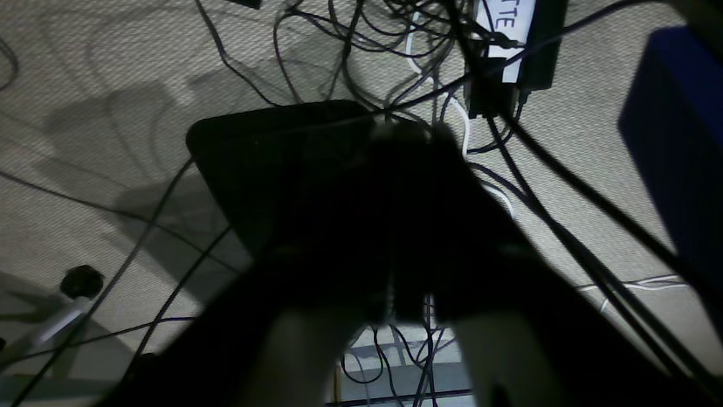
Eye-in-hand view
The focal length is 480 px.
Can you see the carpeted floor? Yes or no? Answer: Yes.
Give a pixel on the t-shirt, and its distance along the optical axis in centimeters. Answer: T-shirt not found.
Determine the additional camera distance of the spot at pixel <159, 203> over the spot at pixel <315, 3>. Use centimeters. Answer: Around 19.6 centimeters.
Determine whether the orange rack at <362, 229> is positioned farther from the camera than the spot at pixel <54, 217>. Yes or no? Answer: Not found.
